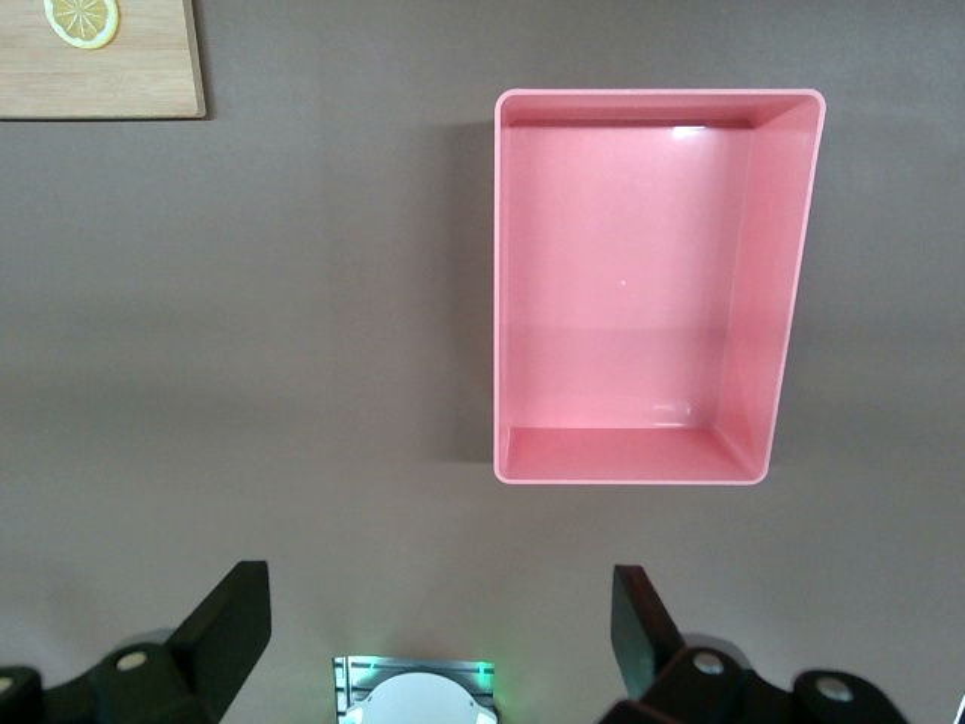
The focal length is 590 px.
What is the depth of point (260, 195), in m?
0.544
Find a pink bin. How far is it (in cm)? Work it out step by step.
Position in the image: (652, 207)
Edge pixels: (659, 91), (659, 481)
Span in pixels = 481 − 91 = 390 px
Real span ≈ 32.2 cm
Depth = focal length × real span / span in pixels = 590 × 32.2 / 390 = 48.7 cm
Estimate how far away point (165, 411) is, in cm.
61.2
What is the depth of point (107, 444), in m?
0.625
